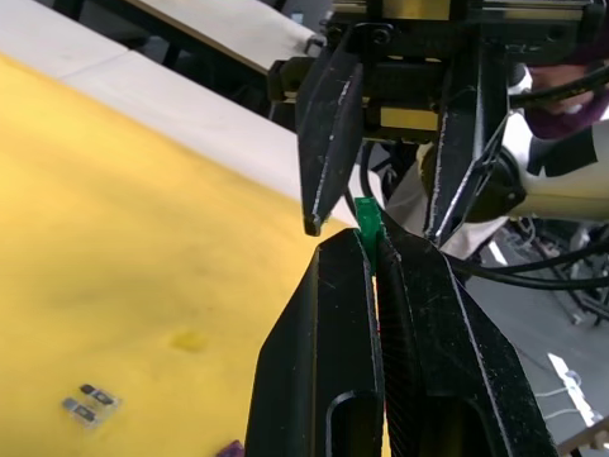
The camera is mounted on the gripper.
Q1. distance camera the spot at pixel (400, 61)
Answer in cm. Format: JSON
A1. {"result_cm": 15.2}

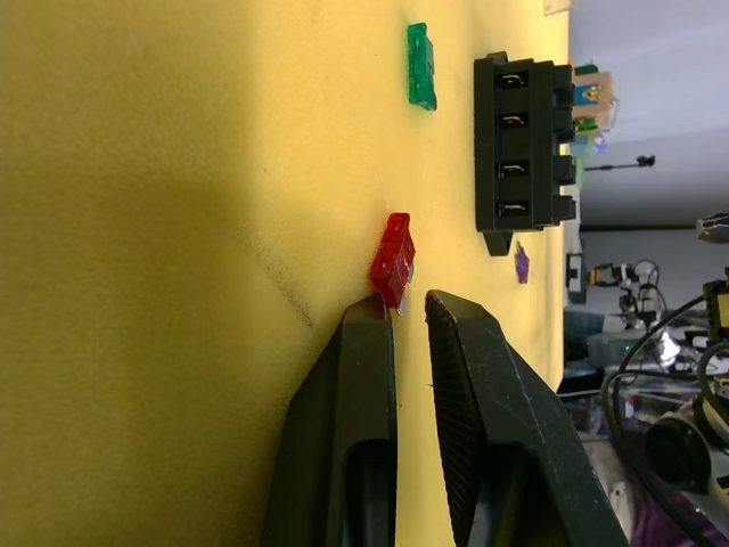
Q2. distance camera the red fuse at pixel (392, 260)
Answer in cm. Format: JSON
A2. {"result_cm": 10.1}

